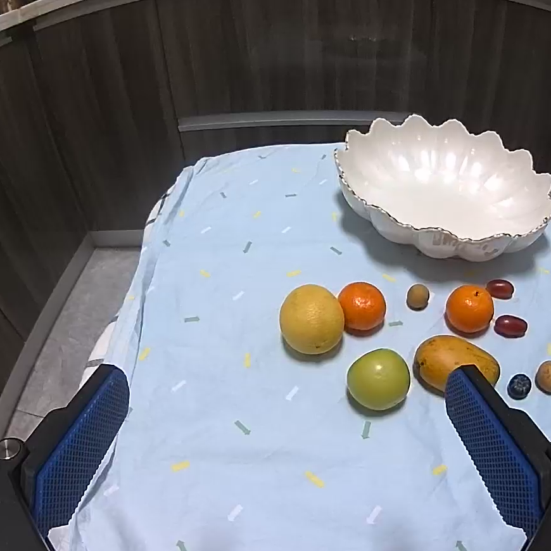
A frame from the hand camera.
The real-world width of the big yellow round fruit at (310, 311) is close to 52 millimetres.
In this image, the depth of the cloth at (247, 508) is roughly 231 millimetres.
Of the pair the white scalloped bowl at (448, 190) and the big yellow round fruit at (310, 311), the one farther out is the white scalloped bowl.
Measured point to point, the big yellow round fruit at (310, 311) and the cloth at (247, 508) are 159 millimetres apart.
